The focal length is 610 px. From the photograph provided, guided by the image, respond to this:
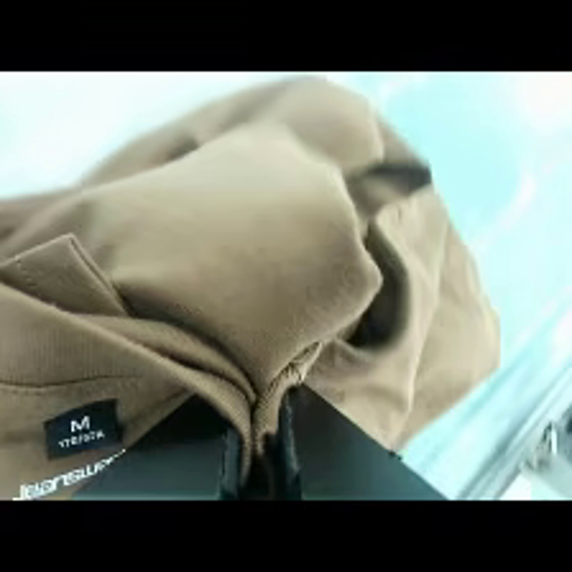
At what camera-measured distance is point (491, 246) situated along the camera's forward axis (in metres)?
0.416

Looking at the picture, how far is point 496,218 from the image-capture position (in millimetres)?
412

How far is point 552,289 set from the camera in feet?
1.597

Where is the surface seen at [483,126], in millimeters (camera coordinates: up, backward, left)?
(104, -376, -133)

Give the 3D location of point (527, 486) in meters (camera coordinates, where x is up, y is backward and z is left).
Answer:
(-0.153, -0.491, -0.209)

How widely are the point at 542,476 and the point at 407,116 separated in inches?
12.50

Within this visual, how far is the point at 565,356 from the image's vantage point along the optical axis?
0.530m

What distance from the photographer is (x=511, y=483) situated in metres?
0.488

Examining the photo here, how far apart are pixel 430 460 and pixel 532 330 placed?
5.58 inches

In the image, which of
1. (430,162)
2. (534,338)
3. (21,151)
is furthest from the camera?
(534,338)

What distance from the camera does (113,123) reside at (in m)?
0.223

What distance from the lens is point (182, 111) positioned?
240 mm

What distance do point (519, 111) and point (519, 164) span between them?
3.6 cm

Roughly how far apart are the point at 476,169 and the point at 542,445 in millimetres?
251

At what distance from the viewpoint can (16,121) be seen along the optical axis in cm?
20.2

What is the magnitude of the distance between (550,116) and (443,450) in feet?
0.800

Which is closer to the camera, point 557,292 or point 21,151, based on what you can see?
point 21,151

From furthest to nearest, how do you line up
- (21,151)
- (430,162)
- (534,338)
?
(534,338) > (430,162) > (21,151)

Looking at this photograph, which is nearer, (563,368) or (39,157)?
(39,157)

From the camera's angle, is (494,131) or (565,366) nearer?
(494,131)

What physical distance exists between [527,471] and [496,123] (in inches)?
10.92

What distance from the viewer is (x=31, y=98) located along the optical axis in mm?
203

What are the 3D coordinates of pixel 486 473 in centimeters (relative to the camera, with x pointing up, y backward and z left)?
(-13.9, -47.8, -17.1)
